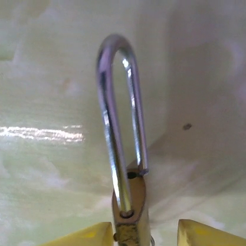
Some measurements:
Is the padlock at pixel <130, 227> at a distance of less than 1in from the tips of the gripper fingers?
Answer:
Yes.
